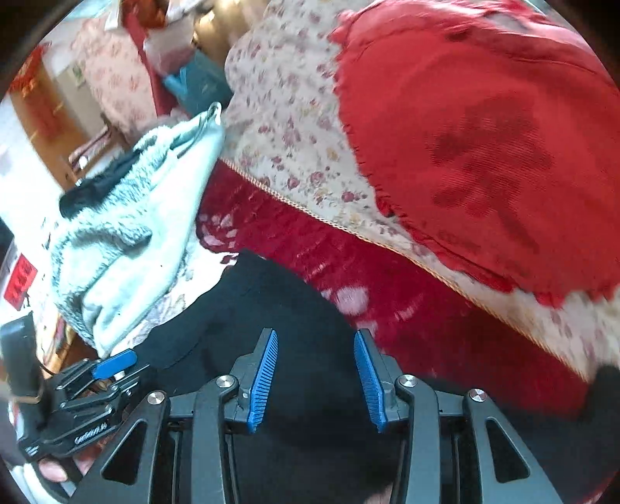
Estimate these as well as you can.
<question>Tell which is farther away: the pants at (295, 310) or the surface at (186, 114).</question>
<answer>The surface at (186, 114).</answer>
<question>How far from the camera would you say the surface at (167, 147) is?</question>
<answer>34.4 cm.</answer>
<question>Which one is closer to the lens, the surface at (475, 376) or the surface at (193, 143), in this image?</question>
<answer>The surface at (475, 376).</answer>
